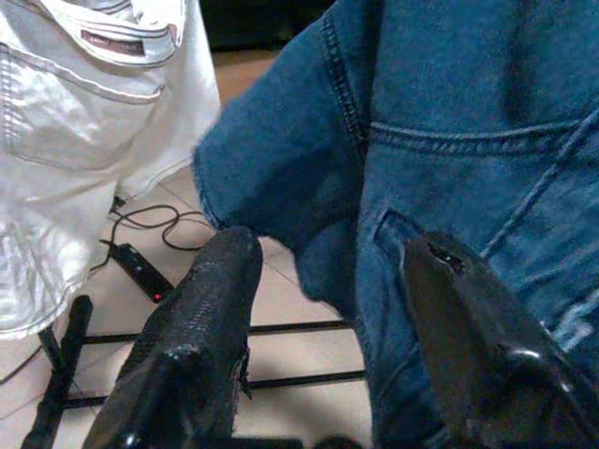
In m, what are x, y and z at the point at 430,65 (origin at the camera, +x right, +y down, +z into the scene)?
(0.047, -0.060, 0.143)

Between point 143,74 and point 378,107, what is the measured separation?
0.334 metres

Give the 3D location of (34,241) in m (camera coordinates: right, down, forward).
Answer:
(-0.356, 0.025, 0.493)

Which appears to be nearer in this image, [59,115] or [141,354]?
[141,354]

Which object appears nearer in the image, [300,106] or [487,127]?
[487,127]

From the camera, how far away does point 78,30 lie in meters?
0.347

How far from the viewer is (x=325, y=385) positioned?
2.818 feet

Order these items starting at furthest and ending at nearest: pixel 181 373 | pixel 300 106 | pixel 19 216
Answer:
pixel 19 216 > pixel 300 106 > pixel 181 373

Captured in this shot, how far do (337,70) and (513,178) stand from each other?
94 mm

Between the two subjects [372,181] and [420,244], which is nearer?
[420,244]

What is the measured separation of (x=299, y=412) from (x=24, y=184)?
0.659 metres

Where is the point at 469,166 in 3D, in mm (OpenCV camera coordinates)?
(62, -21, 143)

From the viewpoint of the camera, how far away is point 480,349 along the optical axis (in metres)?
0.063

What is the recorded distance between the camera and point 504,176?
13.3cm

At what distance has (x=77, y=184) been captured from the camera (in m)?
0.489

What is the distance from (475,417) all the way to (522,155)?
95 mm

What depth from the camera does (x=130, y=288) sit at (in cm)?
99.8

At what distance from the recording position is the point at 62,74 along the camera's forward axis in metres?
0.361

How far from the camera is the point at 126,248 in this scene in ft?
3.582

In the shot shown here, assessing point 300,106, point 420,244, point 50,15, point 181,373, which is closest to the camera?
point 181,373

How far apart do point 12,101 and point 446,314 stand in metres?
0.443

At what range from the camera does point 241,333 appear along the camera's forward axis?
0.074 metres
